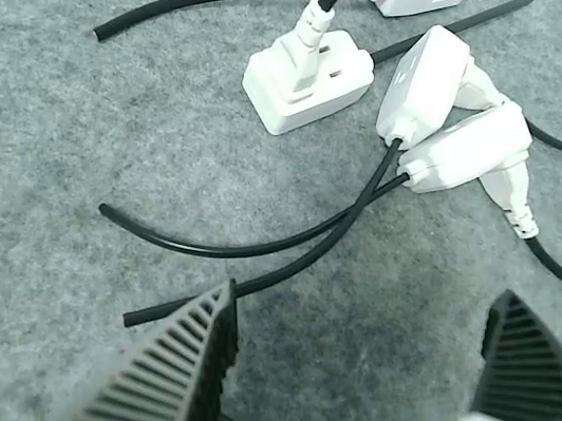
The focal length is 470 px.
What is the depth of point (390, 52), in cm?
22.2
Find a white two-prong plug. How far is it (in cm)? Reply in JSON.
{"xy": [313, 73], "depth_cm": 17.5}
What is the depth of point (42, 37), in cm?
18.6
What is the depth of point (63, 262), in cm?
16.4
